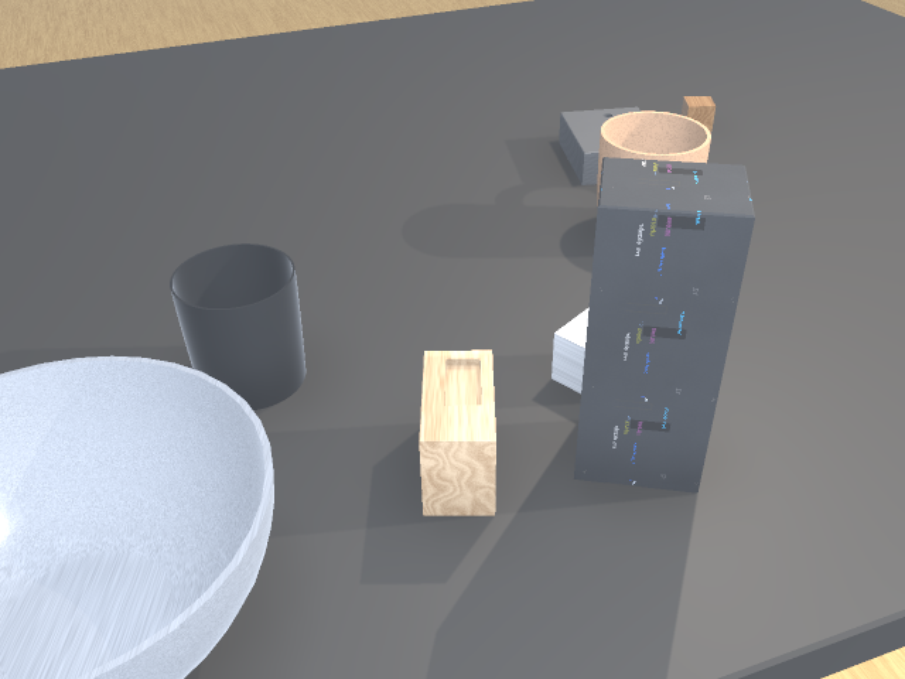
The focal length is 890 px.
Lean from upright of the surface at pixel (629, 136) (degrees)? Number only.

1

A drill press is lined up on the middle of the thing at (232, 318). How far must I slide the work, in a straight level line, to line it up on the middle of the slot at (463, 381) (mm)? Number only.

139

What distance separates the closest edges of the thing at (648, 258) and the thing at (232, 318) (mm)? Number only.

156

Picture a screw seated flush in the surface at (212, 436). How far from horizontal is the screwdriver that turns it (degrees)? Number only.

18

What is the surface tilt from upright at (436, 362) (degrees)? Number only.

90

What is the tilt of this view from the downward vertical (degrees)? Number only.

53

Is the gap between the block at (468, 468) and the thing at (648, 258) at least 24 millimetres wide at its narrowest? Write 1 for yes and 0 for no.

1

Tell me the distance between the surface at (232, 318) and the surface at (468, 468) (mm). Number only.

144

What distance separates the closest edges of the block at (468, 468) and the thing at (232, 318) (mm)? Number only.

78

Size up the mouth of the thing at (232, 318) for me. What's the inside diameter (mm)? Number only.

63

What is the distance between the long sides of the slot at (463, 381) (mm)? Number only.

17

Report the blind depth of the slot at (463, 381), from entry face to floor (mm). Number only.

4

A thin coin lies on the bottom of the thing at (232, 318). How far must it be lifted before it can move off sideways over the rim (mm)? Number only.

64

